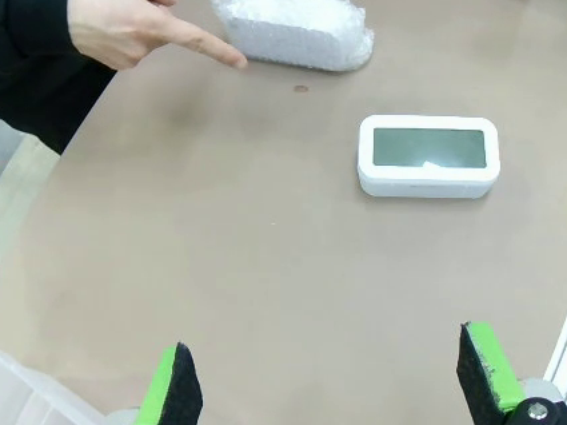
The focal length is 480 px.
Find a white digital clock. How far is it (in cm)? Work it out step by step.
Location: (430, 157)
Edge pixels: (358, 156), (498, 156)
Size in the image = 498 - 358 = 140 px
True size: about 13.6 cm
Distance from the camera = focal length * true size / size in the image = 480 * 13.6 / 140 = 46.6 cm
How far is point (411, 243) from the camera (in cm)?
46.5
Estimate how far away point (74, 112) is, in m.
0.69
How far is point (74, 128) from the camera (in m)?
0.71
